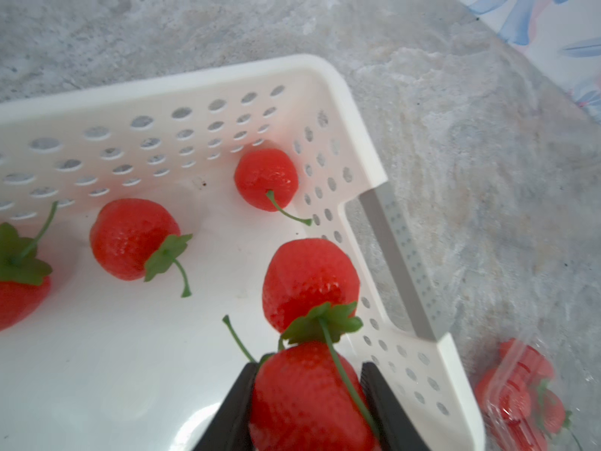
(1) Distance of the spot at pixel (344, 395) from the lens?
Solution: The camera is 7.1 cm from the spot at pixel (344, 395).
(2) Give the depth of the white perforated basket near (360, 131) relative to the camera.
Solution: Somewhere near 12.0 cm.
(3) Range to the spot at pixel (300, 145)?
Solution: Roughly 15.1 cm from the viewpoint.
(4) I want the one farther from the camera, the red strawberry near (303, 397) or the spot at pixel (309, 59).
Solution: The spot at pixel (309, 59) is further away.
(5) Checking: how far is the spot at pixel (77, 242) from my camera right now?
Solution: Somewhere near 14.2 cm.
(6) Estimate how far the spot at pixel (344, 395) lies from the spot at pixel (77, 242) in the physical scene.
Solution: Just about 15.6 cm.
